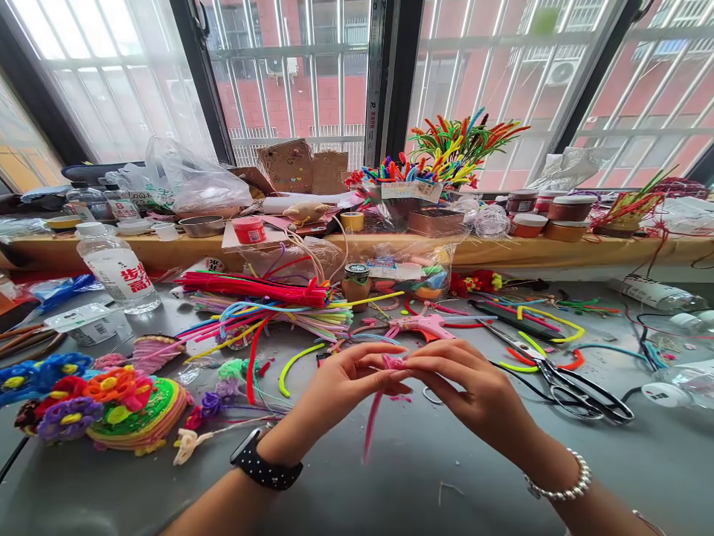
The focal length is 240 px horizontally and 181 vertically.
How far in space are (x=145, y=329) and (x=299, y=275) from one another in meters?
0.319

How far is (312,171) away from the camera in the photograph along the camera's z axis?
1.011 metres

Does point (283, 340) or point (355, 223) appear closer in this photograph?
point (283, 340)

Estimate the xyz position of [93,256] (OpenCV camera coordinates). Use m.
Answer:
(-0.416, -0.023, 0.339)

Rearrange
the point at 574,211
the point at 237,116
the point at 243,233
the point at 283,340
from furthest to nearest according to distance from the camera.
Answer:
the point at 237,116, the point at 574,211, the point at 243,233, the point at 283,340

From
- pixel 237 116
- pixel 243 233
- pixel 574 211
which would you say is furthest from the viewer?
pixel 237 116

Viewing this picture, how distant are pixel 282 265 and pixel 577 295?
2.234ft

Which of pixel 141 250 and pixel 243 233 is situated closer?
pixel 243 233

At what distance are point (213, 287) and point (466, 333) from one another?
1.550ft

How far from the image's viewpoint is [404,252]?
500 mm

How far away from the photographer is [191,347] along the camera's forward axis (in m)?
0.362

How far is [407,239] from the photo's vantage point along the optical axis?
0.515 m

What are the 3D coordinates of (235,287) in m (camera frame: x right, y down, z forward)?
(-0.217, 0.046, 0.403)

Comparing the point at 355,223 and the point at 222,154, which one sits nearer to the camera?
the point at 355,223

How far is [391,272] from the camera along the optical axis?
0.510 meters

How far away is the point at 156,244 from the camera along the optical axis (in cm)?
53.7

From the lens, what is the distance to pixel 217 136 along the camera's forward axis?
89.8 cm

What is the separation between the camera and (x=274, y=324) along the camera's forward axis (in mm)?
423

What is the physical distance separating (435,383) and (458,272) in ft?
1.365

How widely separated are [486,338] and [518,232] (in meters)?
0.337

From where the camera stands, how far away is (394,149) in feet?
3.139

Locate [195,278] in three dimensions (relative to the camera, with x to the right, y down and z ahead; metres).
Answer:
(-0.318, 0.027, 0.442)

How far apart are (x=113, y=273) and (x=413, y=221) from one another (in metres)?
0.609
